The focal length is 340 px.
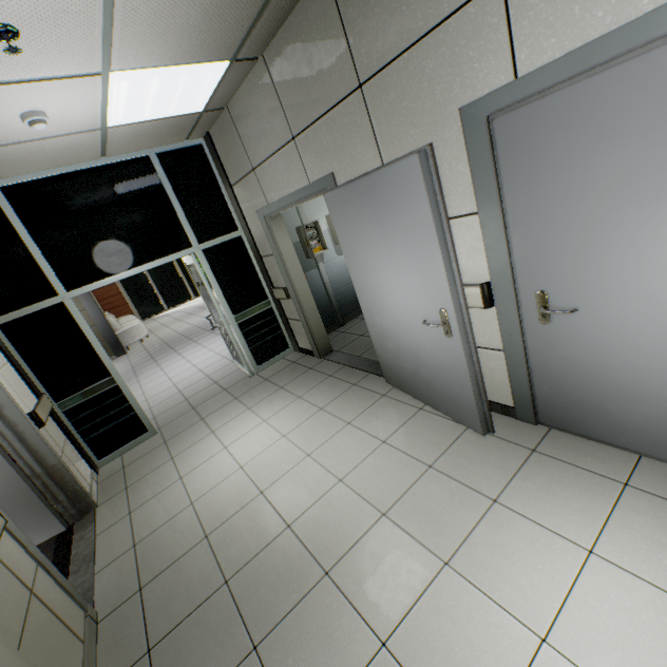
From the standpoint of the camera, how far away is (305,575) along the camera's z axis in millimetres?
2076

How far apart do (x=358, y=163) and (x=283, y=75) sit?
3.45 feet

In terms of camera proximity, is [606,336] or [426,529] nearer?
[606,336]

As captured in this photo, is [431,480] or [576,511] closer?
[576,511]

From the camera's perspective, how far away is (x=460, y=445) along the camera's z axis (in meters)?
2.58

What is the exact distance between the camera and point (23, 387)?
3.51 metres

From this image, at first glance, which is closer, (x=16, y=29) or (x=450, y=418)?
(x=16, y=29)

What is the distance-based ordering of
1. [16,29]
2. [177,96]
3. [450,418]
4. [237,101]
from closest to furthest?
[16,29]
[450,418]
[177,96]
[237,101]

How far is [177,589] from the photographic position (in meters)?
2.29

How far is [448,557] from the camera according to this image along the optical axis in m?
1.89

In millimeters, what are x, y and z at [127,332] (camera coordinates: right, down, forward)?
(-6437, -18, 10549)

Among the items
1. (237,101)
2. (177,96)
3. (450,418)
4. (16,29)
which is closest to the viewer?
(16,29)

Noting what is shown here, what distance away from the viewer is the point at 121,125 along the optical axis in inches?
129

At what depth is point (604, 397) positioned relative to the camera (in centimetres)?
203

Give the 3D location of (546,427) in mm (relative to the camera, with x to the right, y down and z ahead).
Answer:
(1550, 688, 2461)

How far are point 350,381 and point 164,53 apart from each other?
3364 millimetres

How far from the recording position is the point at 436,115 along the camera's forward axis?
2021 millimetres

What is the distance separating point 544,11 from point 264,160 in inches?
111

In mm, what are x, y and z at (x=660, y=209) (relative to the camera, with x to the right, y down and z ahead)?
(1413, -537, 1455)

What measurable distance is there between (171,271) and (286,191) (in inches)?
585

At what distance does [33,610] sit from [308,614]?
4.82ft

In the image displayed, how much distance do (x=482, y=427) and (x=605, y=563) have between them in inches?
39.4

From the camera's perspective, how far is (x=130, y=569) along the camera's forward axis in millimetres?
2594
